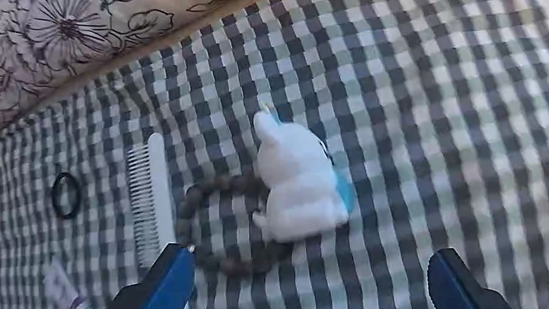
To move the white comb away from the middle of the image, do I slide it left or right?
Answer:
left
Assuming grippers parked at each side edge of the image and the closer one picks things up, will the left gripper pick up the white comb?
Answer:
yes
